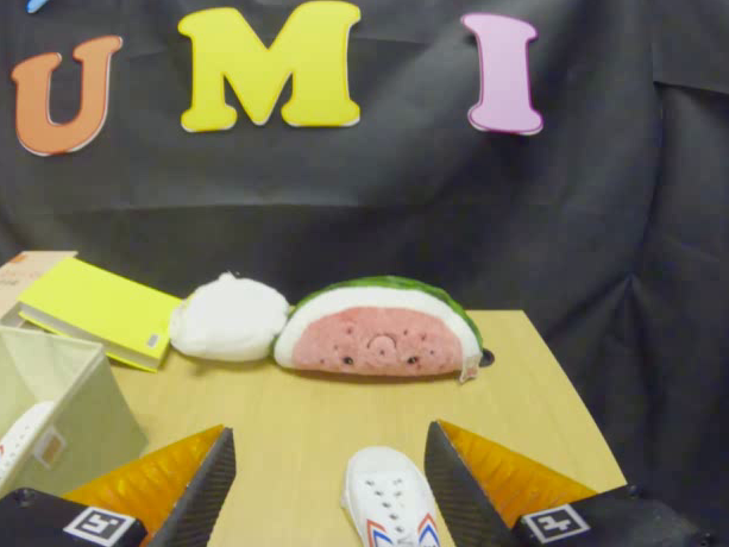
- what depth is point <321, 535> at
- About 27.8cm.
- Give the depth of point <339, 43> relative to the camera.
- About 59.5cm.
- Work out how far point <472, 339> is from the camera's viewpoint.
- About 52.1cm.
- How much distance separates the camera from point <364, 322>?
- About 50.3cm.
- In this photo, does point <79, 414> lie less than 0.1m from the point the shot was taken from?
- No.
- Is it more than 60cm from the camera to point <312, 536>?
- No.
